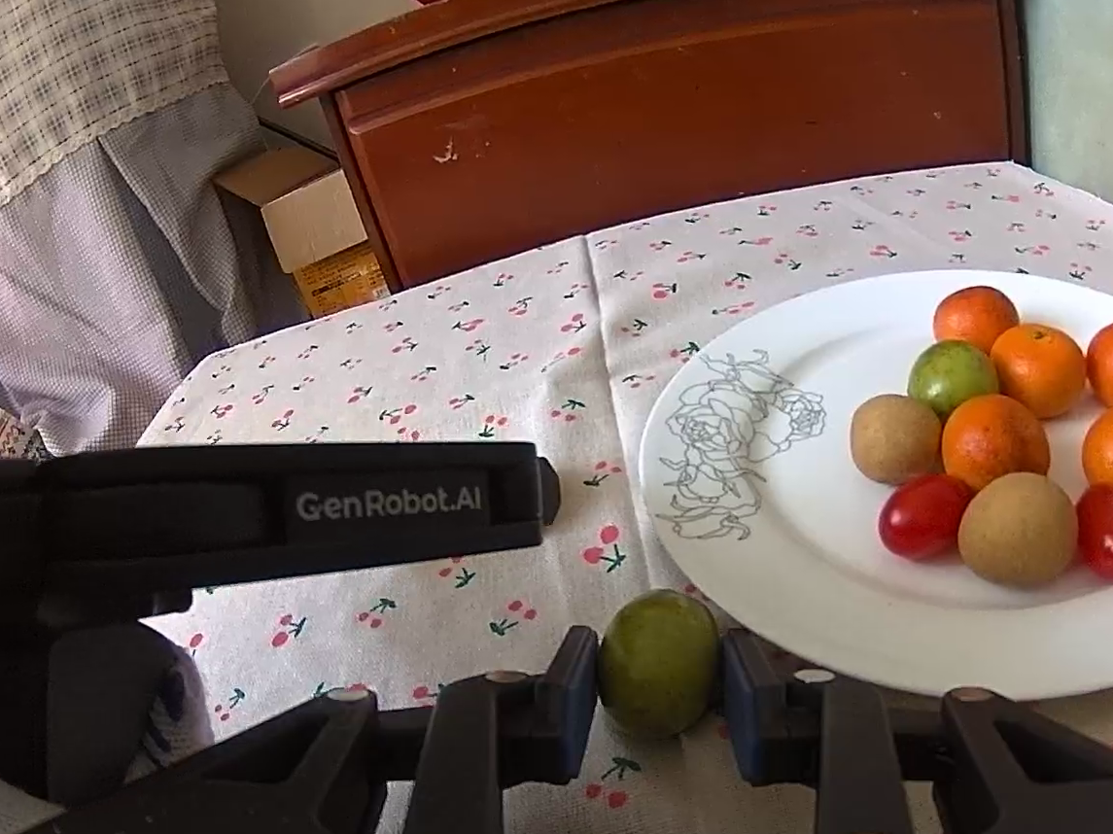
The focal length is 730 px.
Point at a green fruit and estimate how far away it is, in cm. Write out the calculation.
Position in the image: (663, 639)
Edges: (647, 737), (667, 590)
Apparent size = √((667 - 647)² + (737 - 590)²) = 148 px
Real size ≈ 2.9 cm
Distance = focal length · real size / apparent size = 730 · 2.9 / 148 = 14.3 cm
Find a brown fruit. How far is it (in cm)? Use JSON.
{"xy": [1019, 525], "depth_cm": 15.2}
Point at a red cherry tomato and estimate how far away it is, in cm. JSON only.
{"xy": [917, 525], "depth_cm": 17.1}
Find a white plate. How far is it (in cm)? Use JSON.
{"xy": [760, 503], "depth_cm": 20.4}
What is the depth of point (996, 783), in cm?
6.5
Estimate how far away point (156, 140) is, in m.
0.472
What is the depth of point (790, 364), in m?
0.258
